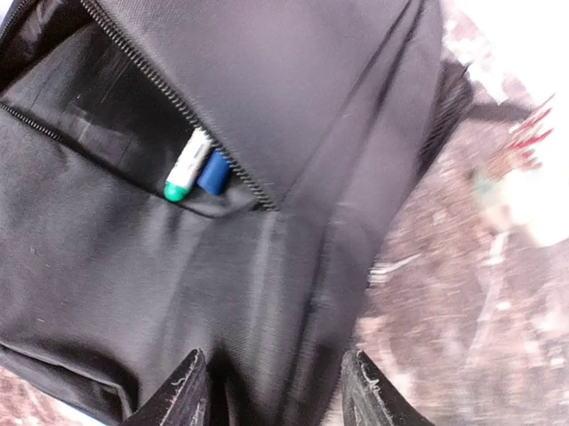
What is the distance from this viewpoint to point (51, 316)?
0.502 feet

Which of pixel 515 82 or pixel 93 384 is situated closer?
pixel 93 384

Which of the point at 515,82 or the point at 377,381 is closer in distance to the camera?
the point at 377,381

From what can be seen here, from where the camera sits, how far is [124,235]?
0.634 feet

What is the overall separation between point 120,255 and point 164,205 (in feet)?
0.154

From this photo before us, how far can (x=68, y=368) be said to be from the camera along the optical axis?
144 mm

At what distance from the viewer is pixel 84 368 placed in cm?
14.8

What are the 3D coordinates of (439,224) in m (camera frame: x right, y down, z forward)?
(0.132, 0.009, 0.222)

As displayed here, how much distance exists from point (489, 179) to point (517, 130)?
0.160 ft

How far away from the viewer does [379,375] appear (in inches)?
2.91

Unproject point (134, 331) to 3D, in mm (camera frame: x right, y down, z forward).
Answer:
(-90, 75, 170)

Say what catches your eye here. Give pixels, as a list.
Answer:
- green-capped marker (185,169)
- blue marker (213,171)

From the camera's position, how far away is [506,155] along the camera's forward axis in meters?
0.182

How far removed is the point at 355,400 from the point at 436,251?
6.64 inches

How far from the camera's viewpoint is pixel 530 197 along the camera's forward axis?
0.530ft

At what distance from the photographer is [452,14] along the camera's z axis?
31.2cm

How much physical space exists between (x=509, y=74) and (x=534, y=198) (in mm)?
245

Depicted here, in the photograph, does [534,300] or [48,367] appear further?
[534,300]
